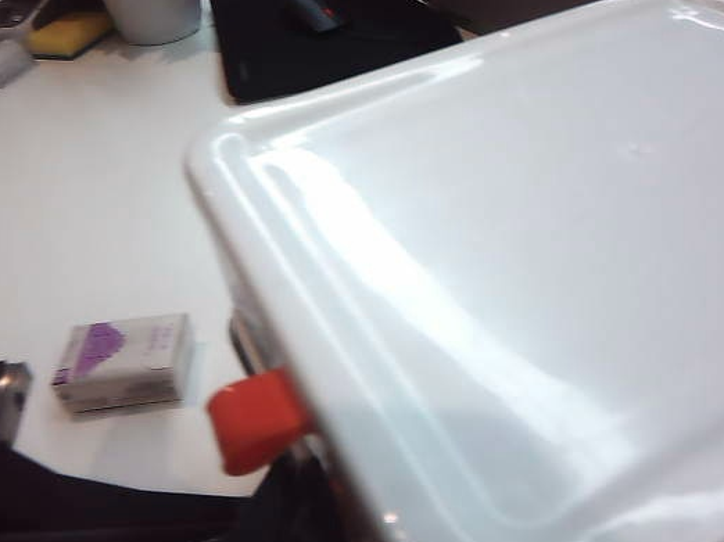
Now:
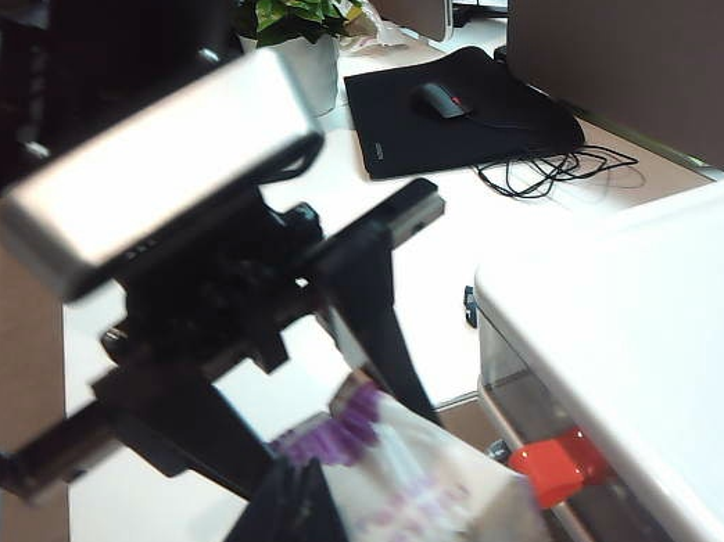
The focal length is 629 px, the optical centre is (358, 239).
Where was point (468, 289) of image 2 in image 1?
hidden
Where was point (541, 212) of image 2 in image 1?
hidden
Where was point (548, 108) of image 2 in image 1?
[427, 18]
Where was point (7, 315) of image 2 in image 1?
out of view
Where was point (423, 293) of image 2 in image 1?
hidden
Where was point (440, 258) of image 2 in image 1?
hidden
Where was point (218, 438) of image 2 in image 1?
moved
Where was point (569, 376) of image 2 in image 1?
[269, 276]
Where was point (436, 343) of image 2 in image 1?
hidden
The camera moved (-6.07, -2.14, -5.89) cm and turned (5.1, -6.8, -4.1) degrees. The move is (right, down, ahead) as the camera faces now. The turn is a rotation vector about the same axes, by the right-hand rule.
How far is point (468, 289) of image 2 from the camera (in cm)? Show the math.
Same point in image 1: hidden, so can't triangulate
Estimated depth: about 59.7 cm
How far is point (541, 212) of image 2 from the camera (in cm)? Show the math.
Same point in image 1: hidden, so can't triangulate
Estimated depth: about 69.7 cm
